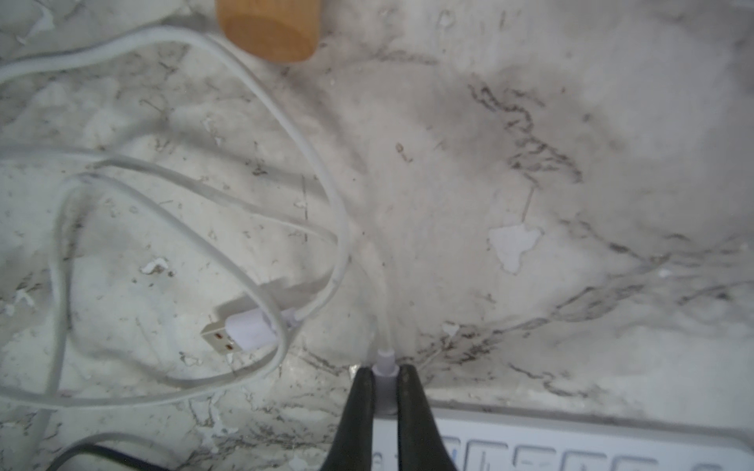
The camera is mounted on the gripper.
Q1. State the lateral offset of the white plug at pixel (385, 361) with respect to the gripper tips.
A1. right: 0.2 cm

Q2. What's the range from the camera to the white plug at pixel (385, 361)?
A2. 9.4 cm

